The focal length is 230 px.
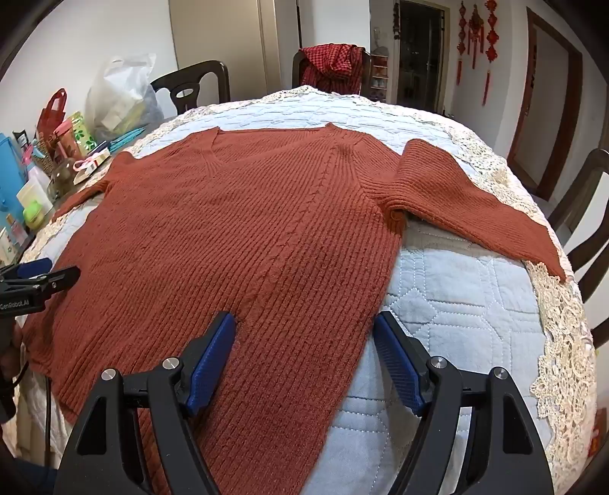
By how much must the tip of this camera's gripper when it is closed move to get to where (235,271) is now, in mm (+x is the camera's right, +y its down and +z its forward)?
(-40, -27, 4)

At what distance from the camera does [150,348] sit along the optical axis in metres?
0.102

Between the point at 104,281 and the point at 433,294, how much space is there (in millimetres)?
232

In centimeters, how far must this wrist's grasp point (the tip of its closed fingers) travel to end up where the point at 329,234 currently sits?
5.6

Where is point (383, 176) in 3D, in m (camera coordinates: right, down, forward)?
(0.071, -0.070, 0.189)

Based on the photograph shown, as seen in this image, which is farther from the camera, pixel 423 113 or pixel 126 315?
pixel 423 113

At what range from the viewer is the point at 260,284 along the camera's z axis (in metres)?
0.126

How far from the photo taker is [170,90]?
0.666 meters

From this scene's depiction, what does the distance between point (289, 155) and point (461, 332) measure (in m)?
0.227

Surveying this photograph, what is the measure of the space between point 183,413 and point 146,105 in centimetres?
99.9

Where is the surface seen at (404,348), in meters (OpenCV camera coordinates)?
(0.039, 0.036, 0.079)

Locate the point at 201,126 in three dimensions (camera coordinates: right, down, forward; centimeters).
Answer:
(-20.7, -26.7, 39.6)

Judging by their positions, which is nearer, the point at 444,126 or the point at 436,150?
the point at 436,150

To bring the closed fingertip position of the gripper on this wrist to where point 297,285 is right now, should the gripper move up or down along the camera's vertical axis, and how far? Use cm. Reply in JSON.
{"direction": "up", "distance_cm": 2.1}

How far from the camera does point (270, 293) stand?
4.81 inches

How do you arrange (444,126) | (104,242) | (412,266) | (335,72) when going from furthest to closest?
(335,72) → (444,126) → (104,242) → (412,266)

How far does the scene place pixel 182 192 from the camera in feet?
0.669

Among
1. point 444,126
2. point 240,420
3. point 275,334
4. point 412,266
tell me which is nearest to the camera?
point 240,420

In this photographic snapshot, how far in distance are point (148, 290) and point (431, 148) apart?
0.247 m

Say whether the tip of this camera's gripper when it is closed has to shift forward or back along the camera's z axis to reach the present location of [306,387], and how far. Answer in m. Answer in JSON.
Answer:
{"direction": "back", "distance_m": 0.039}

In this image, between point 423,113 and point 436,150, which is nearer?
point 436,150

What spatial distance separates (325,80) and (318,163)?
915 millimetres

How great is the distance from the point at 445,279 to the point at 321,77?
105.9cm

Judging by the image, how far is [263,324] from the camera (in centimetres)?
11.2

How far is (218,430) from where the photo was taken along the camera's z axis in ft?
0.246

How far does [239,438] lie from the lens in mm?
73

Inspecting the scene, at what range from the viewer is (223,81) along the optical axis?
2.157ft
